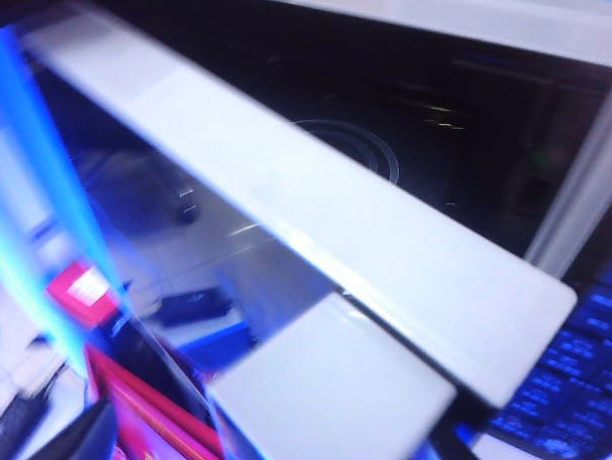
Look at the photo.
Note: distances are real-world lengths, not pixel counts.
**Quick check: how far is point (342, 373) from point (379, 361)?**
0.8 centimetres

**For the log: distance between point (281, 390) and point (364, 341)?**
1.9 centimetres

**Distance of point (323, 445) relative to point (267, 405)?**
1.2 centimetres

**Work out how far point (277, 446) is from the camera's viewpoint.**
8.0 centimetres

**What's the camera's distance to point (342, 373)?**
9.0 centimetres

